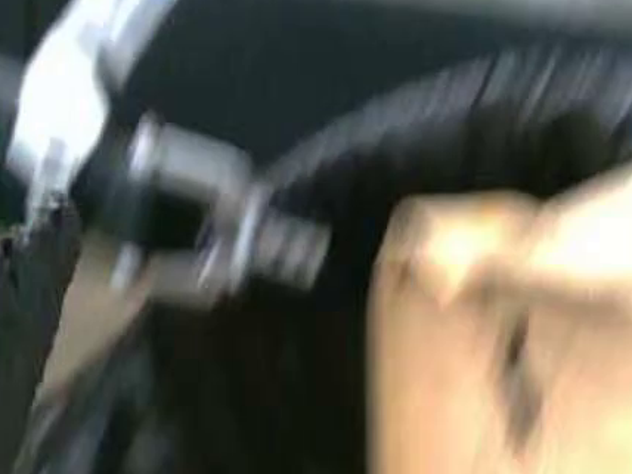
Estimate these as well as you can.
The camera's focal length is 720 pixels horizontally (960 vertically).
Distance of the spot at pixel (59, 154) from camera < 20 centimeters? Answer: No
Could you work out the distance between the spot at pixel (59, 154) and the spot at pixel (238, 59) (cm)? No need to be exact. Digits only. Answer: 36
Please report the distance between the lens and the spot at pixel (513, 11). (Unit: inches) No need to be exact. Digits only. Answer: 19
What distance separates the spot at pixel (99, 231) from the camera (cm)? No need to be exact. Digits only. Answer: 26
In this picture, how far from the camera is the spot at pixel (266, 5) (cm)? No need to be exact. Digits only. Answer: 58
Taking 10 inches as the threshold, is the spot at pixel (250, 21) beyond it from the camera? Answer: Yes
